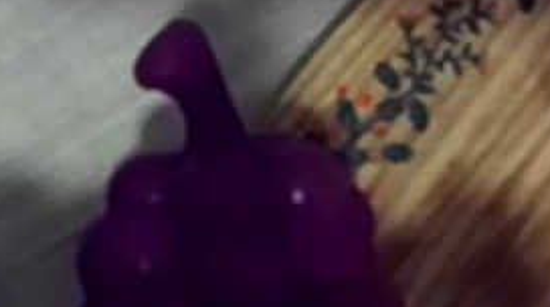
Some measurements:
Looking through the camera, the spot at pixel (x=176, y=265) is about 0.14 m away.
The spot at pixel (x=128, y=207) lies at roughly 0.14 m from the camera.
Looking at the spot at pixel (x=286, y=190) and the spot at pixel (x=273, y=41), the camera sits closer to the spot at pixel (x=286, y=190).
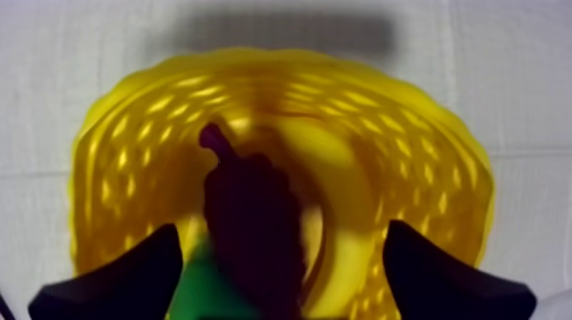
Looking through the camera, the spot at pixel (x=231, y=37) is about 0.20 m away.
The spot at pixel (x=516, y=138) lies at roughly 0.23 m from the camera.
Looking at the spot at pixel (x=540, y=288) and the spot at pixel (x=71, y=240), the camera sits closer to the spot at pixel (x=71, y=240).
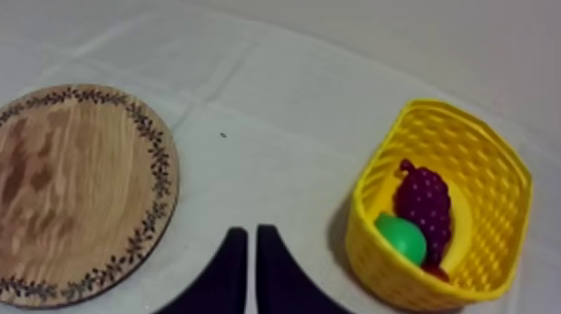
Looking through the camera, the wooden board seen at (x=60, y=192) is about 0.40 m away.
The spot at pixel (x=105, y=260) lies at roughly 0.36 m from the camera.
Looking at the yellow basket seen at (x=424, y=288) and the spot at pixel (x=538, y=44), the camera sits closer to the yellow basket seen at (x=424, y=288).
